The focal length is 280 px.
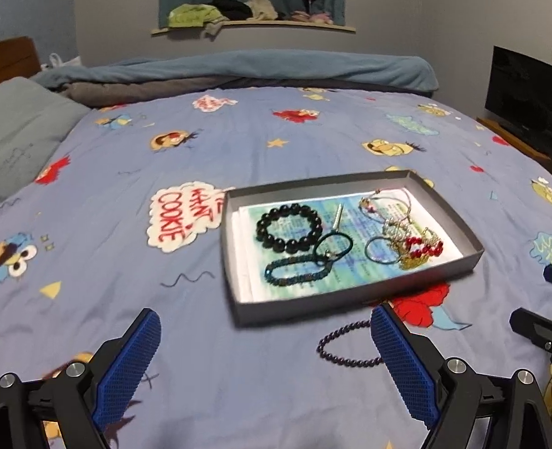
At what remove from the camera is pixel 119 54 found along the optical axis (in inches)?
64.95

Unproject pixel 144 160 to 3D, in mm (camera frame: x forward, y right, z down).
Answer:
(520, -268, -135)

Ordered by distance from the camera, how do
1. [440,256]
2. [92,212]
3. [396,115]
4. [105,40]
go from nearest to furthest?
[440,256] < [92,212] < [396,115] < [105,40]

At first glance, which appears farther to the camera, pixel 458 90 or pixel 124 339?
pixel 458 90

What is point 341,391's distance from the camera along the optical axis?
19.5 cm

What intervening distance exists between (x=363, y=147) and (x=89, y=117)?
895mm

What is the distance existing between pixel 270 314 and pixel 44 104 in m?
1.06

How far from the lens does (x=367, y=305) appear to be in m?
0.26

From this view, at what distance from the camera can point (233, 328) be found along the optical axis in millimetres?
247

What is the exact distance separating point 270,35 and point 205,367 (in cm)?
229.5

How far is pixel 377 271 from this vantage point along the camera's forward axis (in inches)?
11.65

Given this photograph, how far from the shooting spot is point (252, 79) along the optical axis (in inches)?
39.92

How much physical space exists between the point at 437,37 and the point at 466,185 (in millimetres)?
2151

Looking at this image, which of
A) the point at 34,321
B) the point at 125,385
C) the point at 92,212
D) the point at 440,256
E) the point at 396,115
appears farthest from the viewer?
the point at 396,115

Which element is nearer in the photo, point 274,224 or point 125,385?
point 125,385

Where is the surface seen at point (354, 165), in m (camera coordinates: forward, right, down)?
(0.499, 0.145, -0.111)

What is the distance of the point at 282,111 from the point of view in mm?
759

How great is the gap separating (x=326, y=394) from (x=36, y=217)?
0.50 meters

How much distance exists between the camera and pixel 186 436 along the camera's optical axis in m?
0.16

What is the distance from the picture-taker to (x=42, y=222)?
0.34 m

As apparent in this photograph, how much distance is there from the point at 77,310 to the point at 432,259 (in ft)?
1.37

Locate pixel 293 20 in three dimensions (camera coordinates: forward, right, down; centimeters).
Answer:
(197.4, 16.7, -179.5)

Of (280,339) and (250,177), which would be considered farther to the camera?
(250,177)
